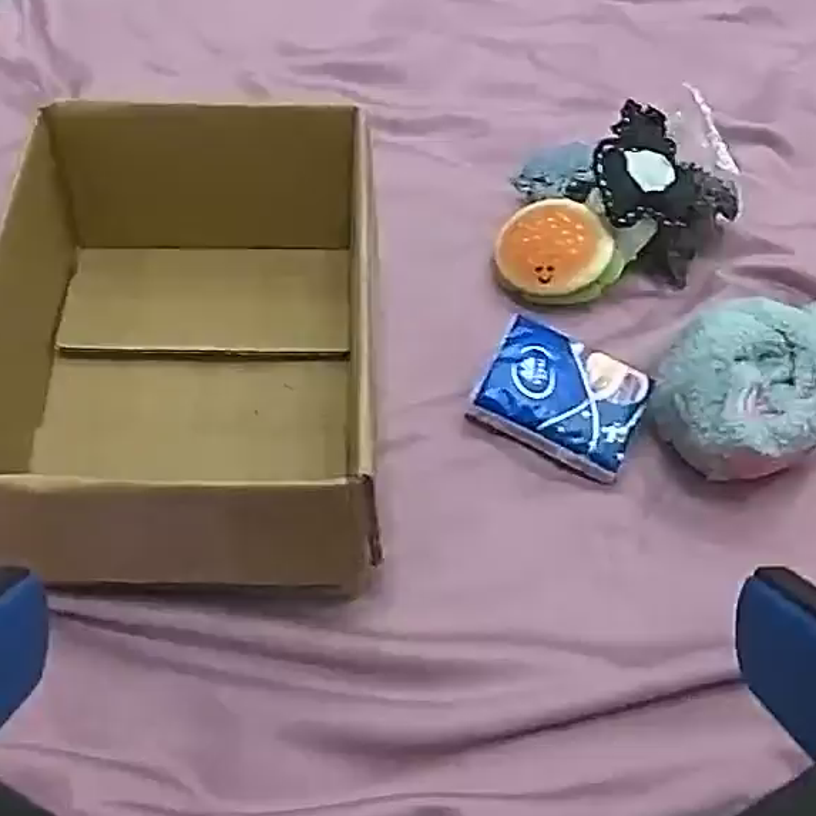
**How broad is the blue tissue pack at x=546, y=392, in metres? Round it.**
~0.07m

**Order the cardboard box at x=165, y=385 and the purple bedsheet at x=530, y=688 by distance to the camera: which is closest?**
The purple bedsheet

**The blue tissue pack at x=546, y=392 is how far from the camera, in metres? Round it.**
~0.46m

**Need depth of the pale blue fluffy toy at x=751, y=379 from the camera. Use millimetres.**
~431mm

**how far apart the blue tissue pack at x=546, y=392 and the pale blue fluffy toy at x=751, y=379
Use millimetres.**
~89mm

